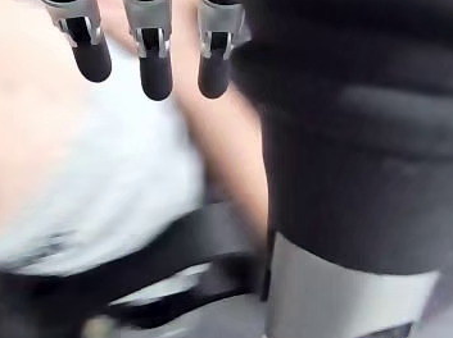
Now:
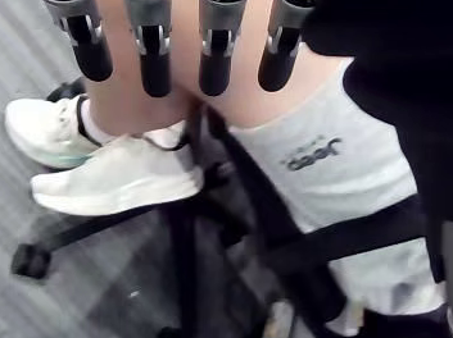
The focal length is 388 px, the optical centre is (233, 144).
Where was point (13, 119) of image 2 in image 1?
out of view
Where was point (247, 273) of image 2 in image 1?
hidden
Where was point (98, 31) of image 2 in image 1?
on the gripper
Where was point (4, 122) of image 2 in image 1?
out of view
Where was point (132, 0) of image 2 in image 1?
on the gripper
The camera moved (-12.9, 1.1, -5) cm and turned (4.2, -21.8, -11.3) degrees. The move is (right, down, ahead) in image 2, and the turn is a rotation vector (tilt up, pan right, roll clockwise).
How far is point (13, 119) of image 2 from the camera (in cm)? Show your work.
Match in image 1: out of view, so can't triangulate
Depth by eye ≈ 64.5 cm
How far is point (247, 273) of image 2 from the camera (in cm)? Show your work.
Match in image 1: hidden, so can't triangulate
Depth by eye ≈ 80.7 cm
